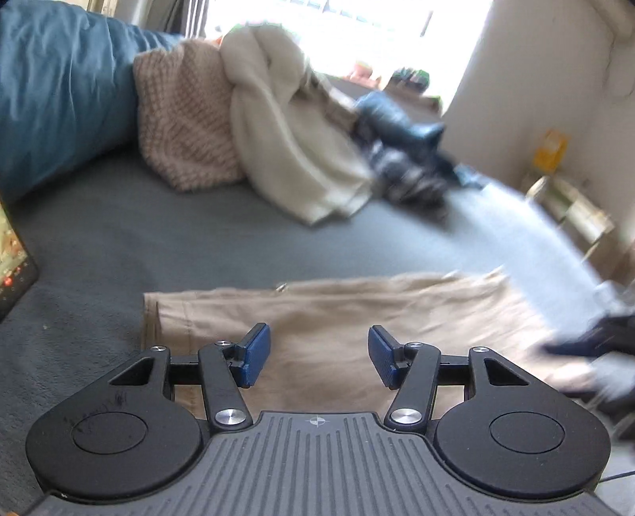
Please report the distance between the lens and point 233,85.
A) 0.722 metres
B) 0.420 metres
B) 0.420 metres
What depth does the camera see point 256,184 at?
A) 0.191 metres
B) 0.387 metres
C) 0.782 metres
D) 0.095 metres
B) 0.387 metres
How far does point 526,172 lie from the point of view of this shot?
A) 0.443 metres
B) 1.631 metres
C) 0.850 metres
B) 1.631 metres
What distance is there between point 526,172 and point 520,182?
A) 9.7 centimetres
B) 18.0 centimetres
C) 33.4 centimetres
A) 9.7 centimetres
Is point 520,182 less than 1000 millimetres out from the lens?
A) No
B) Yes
A) No
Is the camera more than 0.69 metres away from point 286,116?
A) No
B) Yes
A) No
